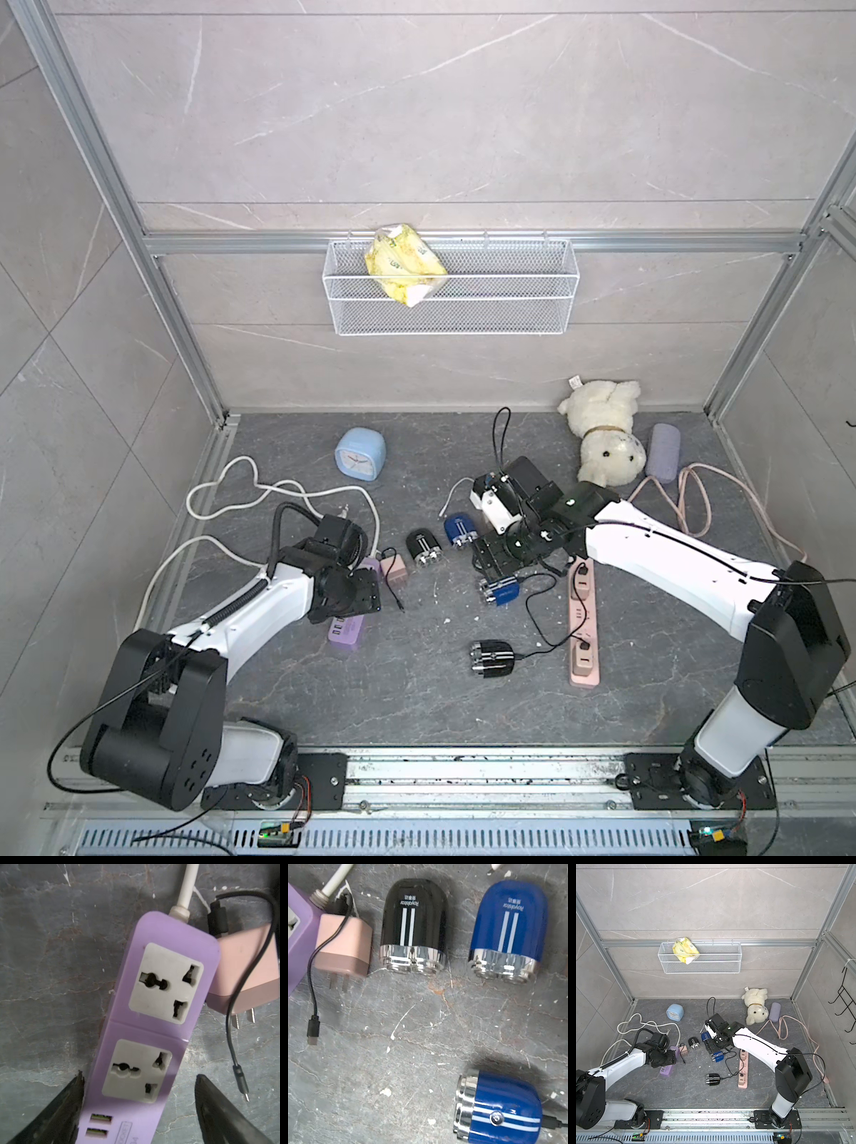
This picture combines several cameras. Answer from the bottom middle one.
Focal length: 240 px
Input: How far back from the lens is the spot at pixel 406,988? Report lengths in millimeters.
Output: Looks like 234 mm.
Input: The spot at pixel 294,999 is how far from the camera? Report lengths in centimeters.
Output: Its depth is about 26.7 cm.
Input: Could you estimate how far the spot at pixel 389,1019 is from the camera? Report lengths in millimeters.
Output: Depth: 237 mm.
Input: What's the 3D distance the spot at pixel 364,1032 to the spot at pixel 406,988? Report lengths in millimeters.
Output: roughly 58 mm
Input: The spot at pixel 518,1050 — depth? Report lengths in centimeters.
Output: 20.0 cm from the camera.
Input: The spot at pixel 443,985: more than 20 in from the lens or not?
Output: nope
